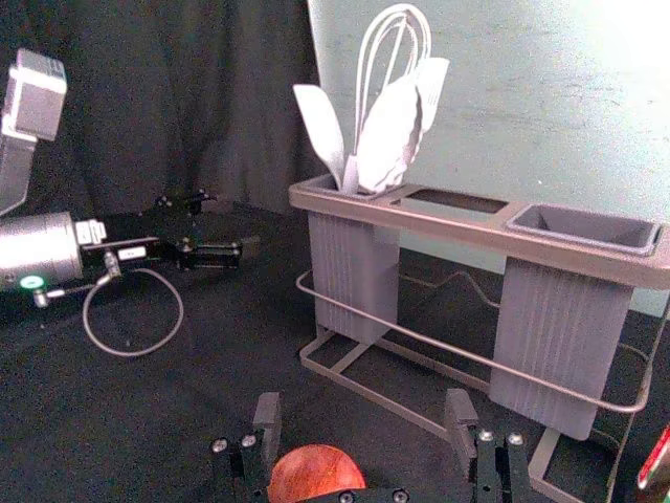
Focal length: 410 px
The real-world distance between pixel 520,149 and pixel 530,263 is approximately 61 cm.
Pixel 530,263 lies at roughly 22 cm from the camera.
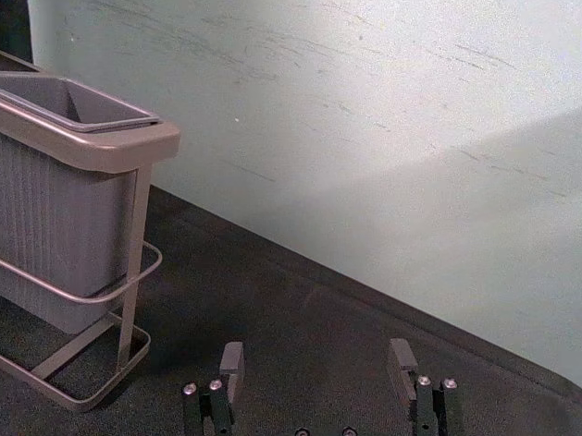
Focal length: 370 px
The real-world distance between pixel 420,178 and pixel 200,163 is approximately 47 cm.
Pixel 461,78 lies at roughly 60 cm from the camera.
